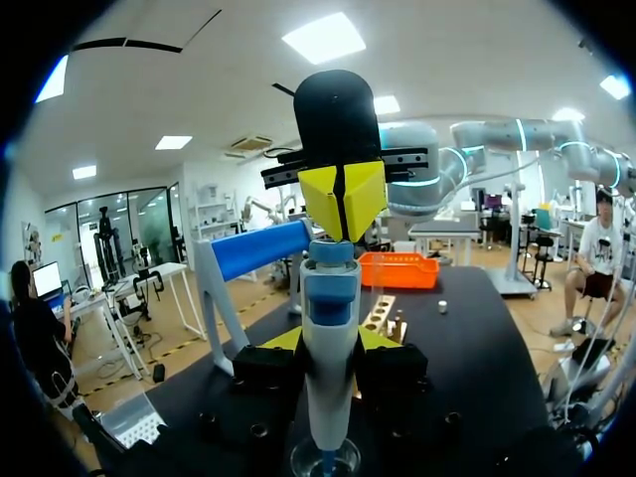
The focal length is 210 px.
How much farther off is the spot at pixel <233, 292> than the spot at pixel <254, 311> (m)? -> About 0.62 m
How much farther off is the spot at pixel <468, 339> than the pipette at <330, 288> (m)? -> About 0.28 m
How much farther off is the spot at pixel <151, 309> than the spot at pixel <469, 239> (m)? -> About 0.52 m
